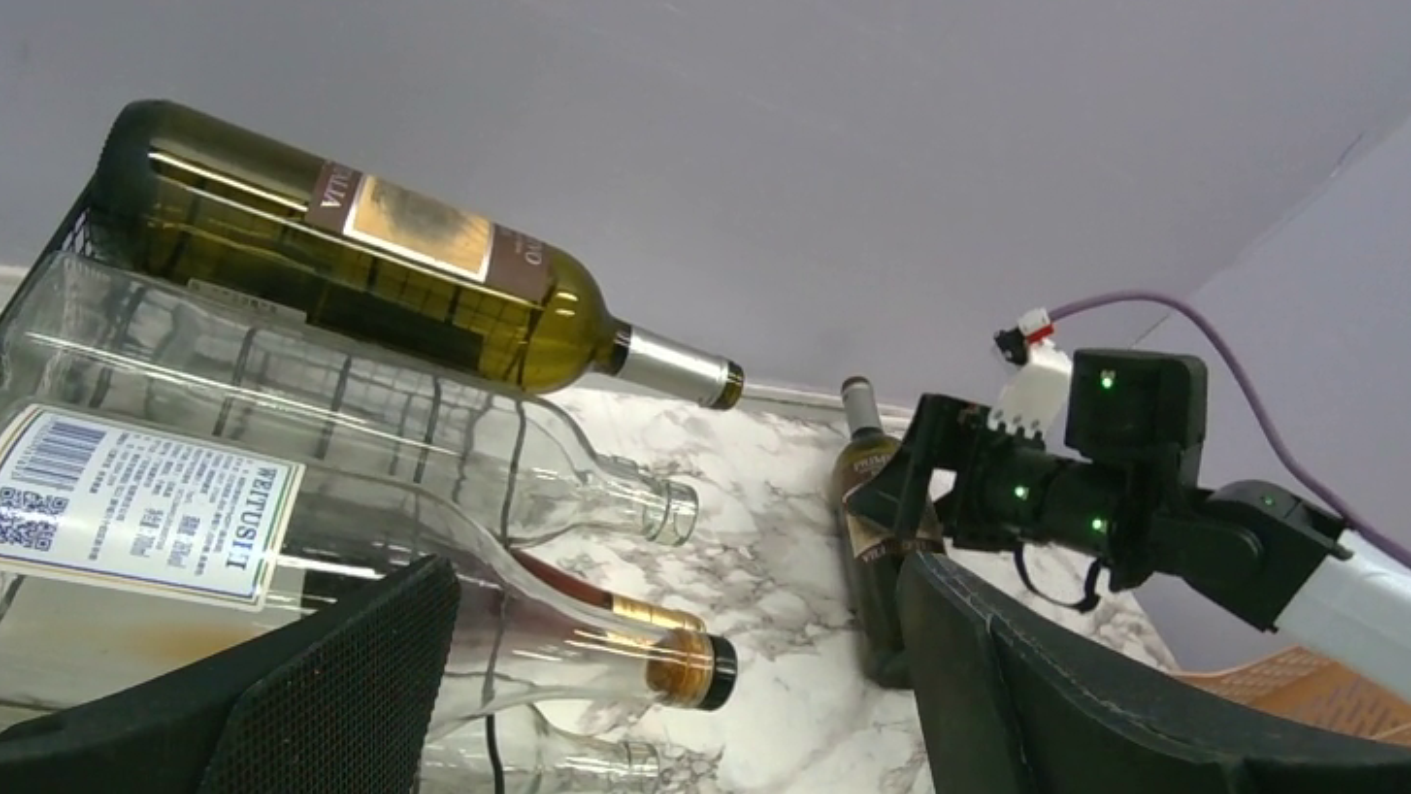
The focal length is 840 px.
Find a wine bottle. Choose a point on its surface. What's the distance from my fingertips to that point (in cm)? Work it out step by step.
Where the fingertips would meet: at (675, 573), depth ≈ 14.9 cm
Wine bottle: at (243, 218), depth ≈ 33.4 cm
Forward = object depth − fingertip depth = 33.4 − 14.9 = 18.5 cm
Right of the fingertips ≈ -18.2 cm
Down from the fingertips ≈ -11.8 cm
Distance = √(forward² + right² + down²) = √(18.5² + (-18.2)² + (-11.8)²) = 28.5 cm
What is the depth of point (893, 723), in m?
0.59
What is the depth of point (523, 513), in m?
0.39
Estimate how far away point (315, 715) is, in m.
0.09
